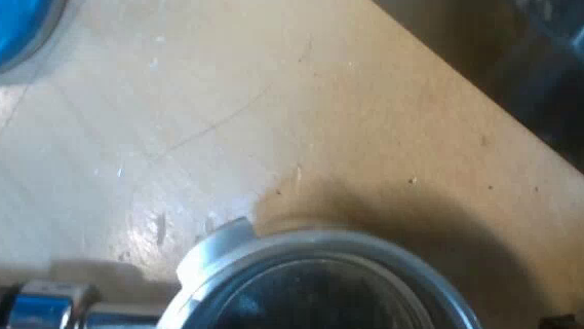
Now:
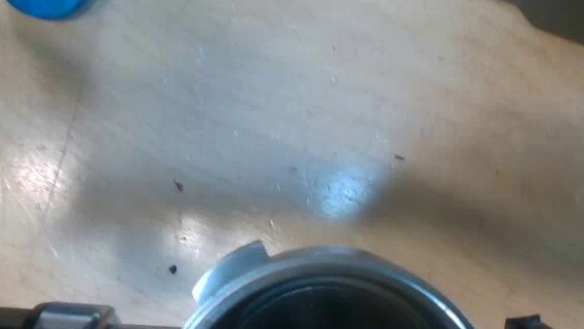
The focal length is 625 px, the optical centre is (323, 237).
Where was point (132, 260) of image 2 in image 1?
out of view
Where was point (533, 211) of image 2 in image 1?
out of view
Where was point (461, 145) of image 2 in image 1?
out of view
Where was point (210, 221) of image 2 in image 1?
out of view
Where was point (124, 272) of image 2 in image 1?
out of view
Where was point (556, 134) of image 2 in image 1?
out of view
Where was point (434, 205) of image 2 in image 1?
out of view
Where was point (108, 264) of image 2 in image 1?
out of view
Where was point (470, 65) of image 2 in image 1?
out of view
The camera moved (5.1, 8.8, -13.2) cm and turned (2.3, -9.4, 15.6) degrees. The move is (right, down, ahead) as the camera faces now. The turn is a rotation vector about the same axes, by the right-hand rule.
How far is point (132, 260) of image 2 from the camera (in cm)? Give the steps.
Same point in image 1: out of view, so can't triangulate
Depth ≈ 29.2 cm
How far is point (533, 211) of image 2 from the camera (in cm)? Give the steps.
Same point in image 1: out of view, so can't triangulate
Depth ≈ 26.3 cm
